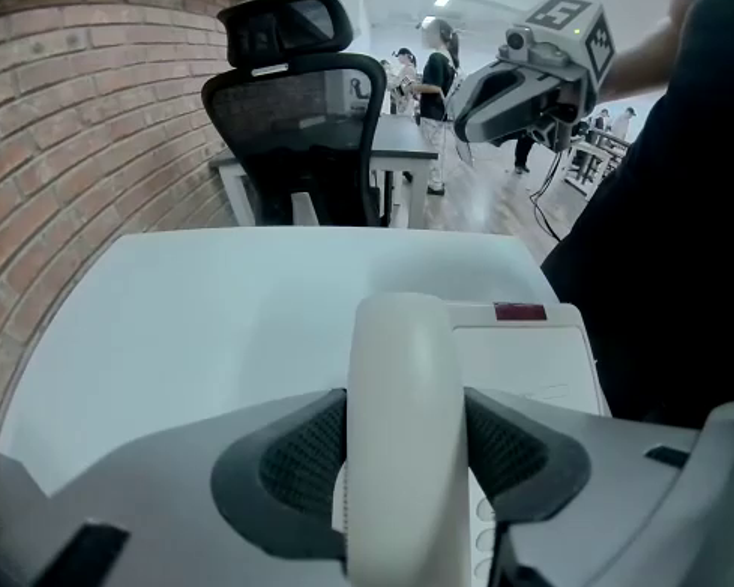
For this image, determine the depth of the point at (455, 401). Give it in inches. Reply in plain English.
It's about 3.4 inches away.

Does the gap between the lens and the cream handset located at (403, 371) exceed 2.4 inches? (yes/no)
yes

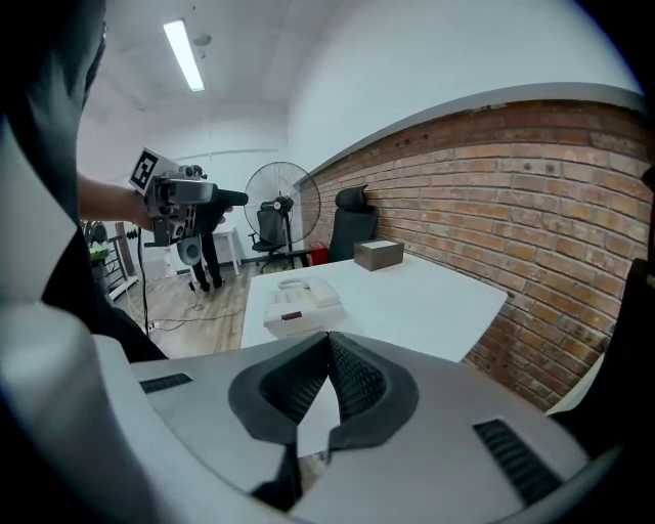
For this image, determine the depth of the phone located at (298, 302). Give it in inches. Reply in plain English.
It's about 14.0 inches away.

Does the gap between the lens and the point at (417, 145) exceed 10 inches? (yes/no)
yes

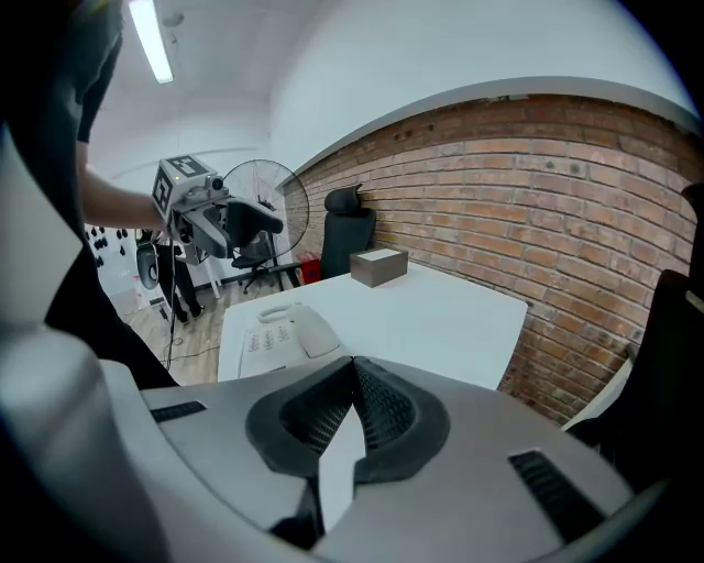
For this image, determine the depth of the phone located at (277, 335). Give it in inches. Reply in plain English.
It's about 11.9 inches away.

Does the gap between the lens and the point at (220, 297) exceed 140 inches? (yes/no)
no

